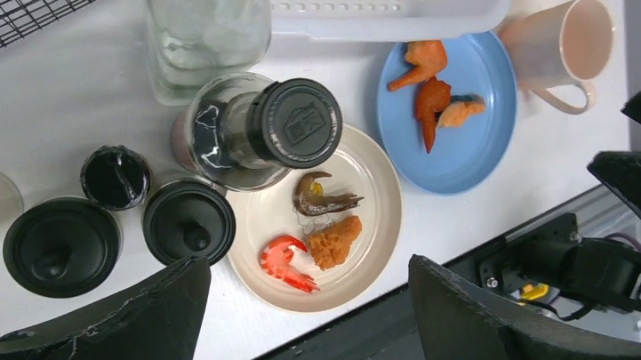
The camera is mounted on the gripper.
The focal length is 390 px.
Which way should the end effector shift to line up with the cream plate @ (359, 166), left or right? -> Right.
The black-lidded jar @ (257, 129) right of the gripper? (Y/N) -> N.
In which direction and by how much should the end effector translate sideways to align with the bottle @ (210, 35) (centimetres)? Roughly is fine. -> Left: 4 centimetres.
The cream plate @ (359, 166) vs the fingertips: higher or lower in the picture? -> In the picture, the cream plate @ (359, 166) appears higher than the fingertips.
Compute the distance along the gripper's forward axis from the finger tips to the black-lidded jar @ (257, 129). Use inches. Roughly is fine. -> Approx. 1 inch.
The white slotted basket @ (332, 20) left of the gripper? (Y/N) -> N.
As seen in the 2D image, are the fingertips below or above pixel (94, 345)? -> The fingertips appear above pixel (94, 345) in the 2D image.
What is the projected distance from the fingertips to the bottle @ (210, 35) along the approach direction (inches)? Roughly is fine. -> Approx. 3 inches.
